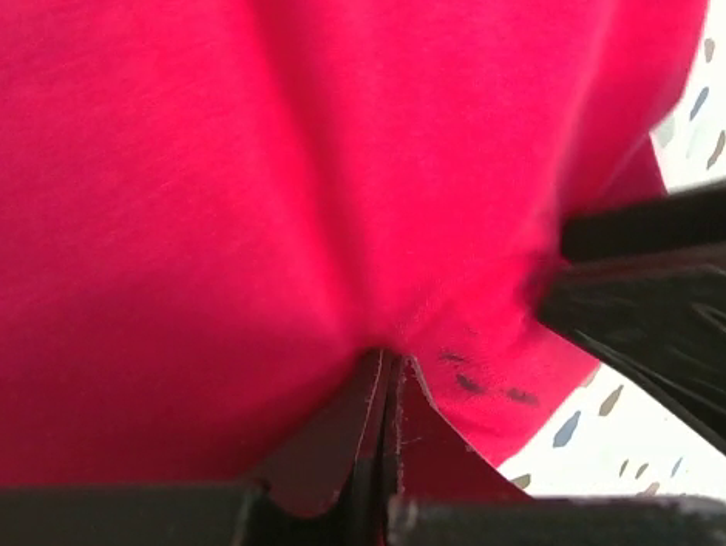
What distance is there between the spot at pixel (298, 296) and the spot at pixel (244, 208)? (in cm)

2.1

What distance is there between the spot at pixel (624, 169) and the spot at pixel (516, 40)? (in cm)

6.3

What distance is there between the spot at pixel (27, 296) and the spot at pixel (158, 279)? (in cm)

1.8

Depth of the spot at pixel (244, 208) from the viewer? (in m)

0.106

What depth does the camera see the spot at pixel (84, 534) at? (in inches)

1.3

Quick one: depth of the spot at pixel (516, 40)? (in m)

0.130

